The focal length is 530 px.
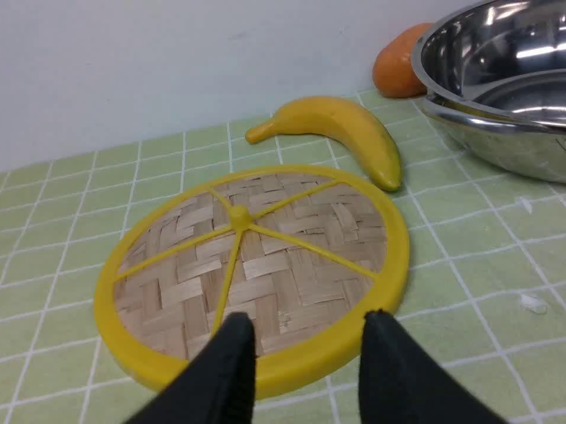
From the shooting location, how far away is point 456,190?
0.39 metres

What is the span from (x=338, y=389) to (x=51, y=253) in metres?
0.26

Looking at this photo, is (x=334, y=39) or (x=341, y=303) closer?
(x=341, y=303)

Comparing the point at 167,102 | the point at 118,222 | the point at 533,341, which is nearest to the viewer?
the point at 533,341

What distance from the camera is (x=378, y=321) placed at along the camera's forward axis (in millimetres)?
107

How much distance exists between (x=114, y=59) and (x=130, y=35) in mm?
28

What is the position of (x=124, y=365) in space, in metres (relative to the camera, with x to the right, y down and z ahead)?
(-0.088, 0.086, 0.299)

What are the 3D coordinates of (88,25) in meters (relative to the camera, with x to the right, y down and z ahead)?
(-0.171, -0.165, 0.478)

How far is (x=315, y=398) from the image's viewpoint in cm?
27.5

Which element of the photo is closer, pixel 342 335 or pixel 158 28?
pixel 342 335

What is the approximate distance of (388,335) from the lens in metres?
0.10

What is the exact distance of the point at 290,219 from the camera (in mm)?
366

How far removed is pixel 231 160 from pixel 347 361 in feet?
0.80

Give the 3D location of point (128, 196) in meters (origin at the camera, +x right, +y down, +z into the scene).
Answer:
(-0.132, -0.013, 0.460)

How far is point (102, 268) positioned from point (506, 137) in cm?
29.3

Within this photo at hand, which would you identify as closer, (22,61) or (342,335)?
(342,335)

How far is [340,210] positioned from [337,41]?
224mm

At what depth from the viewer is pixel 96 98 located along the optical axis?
51.8 cm

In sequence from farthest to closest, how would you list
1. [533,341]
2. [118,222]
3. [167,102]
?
[167,102] → [118,222] → [533,341]

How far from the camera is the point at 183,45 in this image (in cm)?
50.4

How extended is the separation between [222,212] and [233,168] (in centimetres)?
9.2

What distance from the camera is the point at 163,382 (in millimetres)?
285

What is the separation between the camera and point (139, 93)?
0.52 m
